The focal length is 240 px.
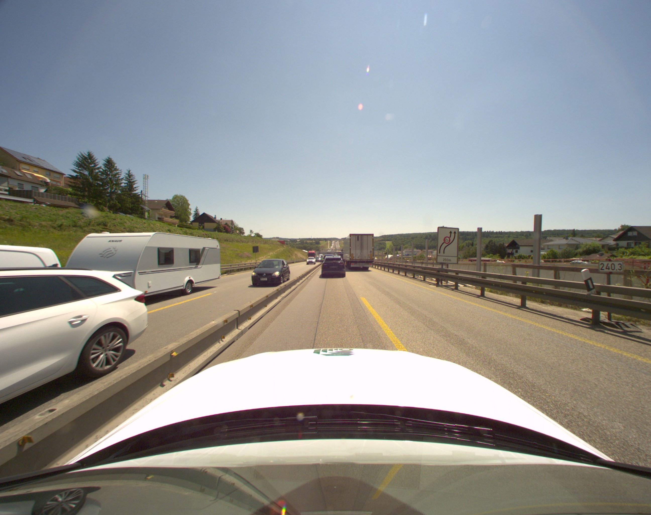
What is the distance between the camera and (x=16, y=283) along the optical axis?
236 cm

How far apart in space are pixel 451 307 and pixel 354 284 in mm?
6749

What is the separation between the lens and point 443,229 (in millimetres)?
13497

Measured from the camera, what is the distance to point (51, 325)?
260cm

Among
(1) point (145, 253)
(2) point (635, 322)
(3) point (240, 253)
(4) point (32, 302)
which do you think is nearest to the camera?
(4) point (32, 302)

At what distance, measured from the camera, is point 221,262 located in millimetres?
13333

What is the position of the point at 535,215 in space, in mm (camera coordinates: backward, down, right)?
(-12716, -2102, 10710)

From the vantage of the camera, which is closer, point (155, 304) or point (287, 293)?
point (155, 304)

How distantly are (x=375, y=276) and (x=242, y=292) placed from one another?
1044 centimetres

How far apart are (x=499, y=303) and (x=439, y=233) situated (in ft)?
20.9

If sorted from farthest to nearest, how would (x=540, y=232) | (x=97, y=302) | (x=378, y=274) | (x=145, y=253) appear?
(x=378, y=274) > (x=540, y=232) > (x=145, y=253) > (x=97, y=302)

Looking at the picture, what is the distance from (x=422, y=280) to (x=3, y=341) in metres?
16.0

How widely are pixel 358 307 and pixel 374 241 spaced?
63.5 feet

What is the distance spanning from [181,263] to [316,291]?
19.5 feet

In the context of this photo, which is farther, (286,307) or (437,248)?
(437,248)

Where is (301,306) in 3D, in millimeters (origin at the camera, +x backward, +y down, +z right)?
(-7595, 1540, -884)

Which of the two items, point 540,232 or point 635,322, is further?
point 540,232

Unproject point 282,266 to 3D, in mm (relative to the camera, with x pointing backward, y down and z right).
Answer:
(-15605, 636, -3031)

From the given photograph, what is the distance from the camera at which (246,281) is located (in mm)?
15777

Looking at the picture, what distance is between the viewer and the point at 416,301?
825 cm

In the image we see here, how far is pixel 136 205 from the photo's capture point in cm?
6457

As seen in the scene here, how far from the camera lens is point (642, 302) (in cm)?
435

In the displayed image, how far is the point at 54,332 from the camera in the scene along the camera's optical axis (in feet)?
8.55
